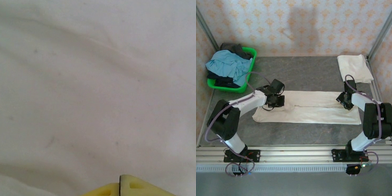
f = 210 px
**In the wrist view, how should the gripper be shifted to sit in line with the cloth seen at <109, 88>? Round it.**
left: 1 centimeter / up: 3 centimeters

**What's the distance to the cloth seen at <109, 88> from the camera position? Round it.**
13 centimeters

